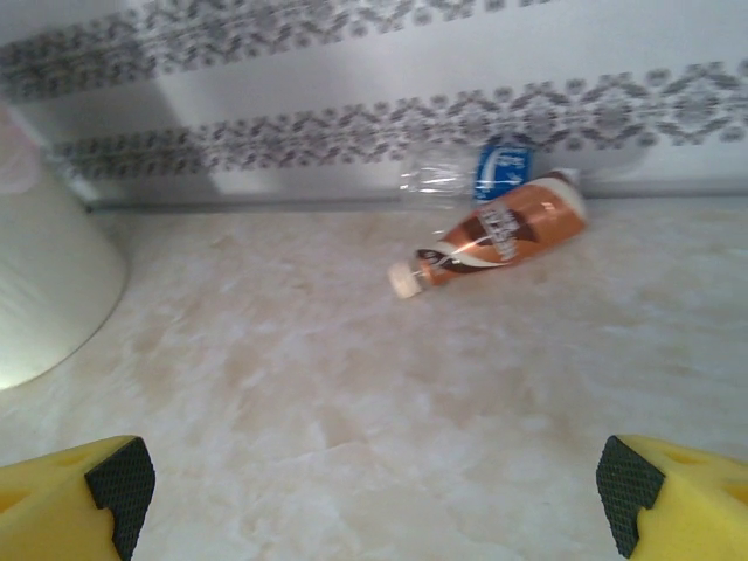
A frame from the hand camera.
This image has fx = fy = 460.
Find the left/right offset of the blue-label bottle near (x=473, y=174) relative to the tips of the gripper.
right 0.096m
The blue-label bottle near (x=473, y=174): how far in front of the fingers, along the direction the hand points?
about 0.371m
